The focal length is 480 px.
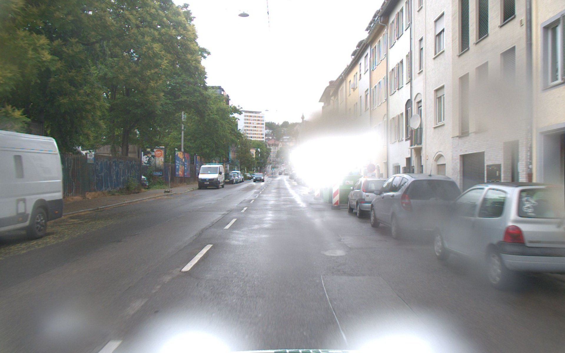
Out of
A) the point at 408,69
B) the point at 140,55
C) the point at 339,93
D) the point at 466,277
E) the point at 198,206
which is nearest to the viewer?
the point at 466,277

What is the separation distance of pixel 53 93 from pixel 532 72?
1751 cm

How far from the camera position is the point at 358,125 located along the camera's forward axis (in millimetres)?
47663

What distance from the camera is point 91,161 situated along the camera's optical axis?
86.6 feet

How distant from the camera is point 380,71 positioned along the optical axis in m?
37.7

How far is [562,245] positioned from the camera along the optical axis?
622 centimetres

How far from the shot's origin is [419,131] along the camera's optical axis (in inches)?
1086

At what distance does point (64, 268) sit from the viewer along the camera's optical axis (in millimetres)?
7954

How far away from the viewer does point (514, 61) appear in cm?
1562

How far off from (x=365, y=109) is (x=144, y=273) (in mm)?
38251

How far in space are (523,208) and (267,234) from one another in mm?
6800

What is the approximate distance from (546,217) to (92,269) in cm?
694

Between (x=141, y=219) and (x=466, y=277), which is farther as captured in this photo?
(x=141, y=219)

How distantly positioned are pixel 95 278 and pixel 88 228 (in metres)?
7.04

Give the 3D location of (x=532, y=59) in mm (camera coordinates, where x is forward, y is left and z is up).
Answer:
(14407, -7437, 3295)

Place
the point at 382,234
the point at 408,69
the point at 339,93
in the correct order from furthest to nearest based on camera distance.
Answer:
the point at 339,93, the point at 408,69, the point at 382,234

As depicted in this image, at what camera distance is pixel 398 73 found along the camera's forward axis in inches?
1249

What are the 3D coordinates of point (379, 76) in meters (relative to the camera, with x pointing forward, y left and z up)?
(37.69, -7.32, 7.32)

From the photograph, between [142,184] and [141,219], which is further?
[142,184]

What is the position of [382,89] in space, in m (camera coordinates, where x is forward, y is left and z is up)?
(36.59, -7.35, 6.19)

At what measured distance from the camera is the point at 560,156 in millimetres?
14012

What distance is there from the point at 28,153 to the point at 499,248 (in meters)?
10.2

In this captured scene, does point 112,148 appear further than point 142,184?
No
